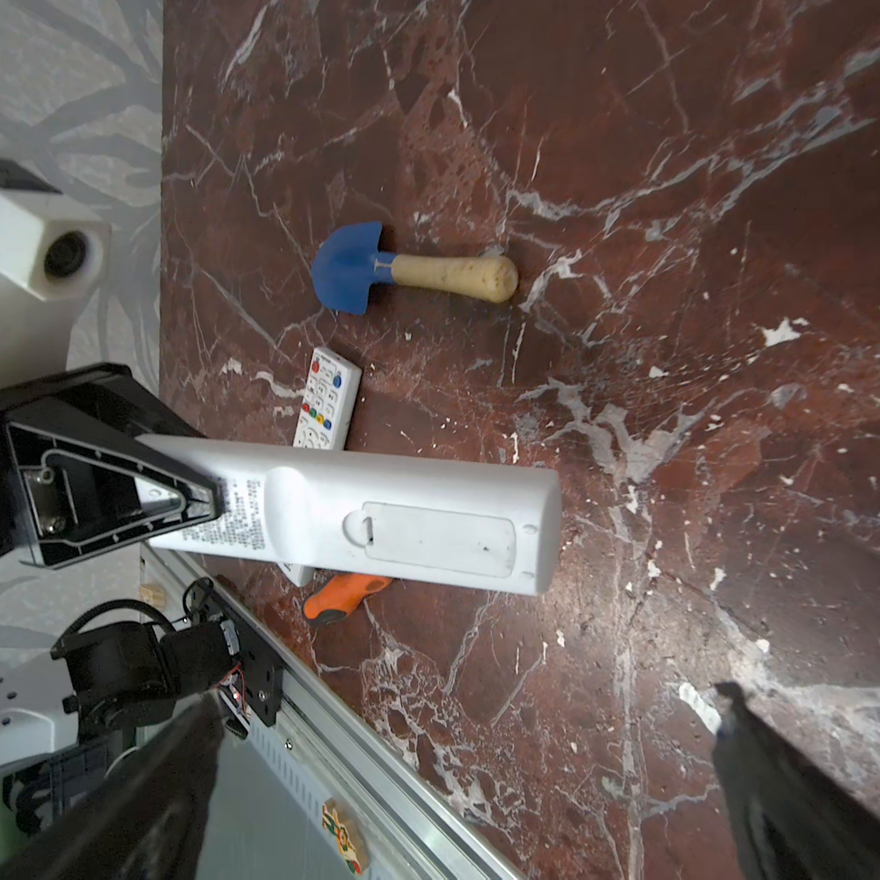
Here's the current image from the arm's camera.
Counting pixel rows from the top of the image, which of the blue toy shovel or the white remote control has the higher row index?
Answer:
The white remote control
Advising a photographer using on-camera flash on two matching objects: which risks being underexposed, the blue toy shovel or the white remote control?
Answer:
The blue toy shovel
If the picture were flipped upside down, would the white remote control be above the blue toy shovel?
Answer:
Yes
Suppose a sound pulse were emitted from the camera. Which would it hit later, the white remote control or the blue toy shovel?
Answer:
The blue toy shovel
